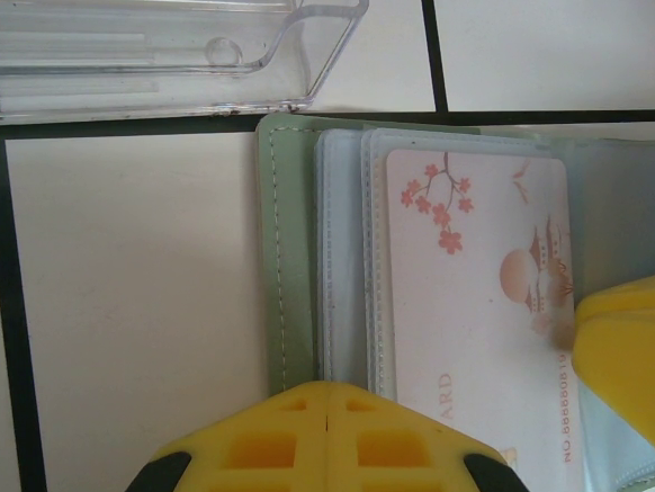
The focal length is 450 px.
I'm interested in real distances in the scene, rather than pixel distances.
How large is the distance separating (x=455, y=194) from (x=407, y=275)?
22mm

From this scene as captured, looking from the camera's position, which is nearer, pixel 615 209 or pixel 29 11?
pixel 29 11

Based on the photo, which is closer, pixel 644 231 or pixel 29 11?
pixel 29 11

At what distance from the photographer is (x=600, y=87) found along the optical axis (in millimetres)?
138

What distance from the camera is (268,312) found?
0.314ft

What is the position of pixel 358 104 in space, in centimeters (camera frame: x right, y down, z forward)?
(0.7, -3.4, 10.7)

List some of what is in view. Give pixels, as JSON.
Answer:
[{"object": "clear plastic box", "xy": [167, 38]}]

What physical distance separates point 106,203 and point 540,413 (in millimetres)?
109

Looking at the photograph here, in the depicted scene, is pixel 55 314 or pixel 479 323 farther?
pixel 479 323

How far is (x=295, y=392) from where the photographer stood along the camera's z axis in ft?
0.280

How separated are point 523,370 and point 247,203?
0.249 ft

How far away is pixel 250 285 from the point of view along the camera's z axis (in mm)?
95

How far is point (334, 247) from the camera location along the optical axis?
0.094m

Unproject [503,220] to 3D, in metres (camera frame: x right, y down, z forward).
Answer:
(0.042, -0.006, 0.106)

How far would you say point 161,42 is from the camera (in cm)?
9.1

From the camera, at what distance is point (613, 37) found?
0.464 feet

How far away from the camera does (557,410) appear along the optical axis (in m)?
0.110

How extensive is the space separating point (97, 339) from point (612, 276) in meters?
0.131
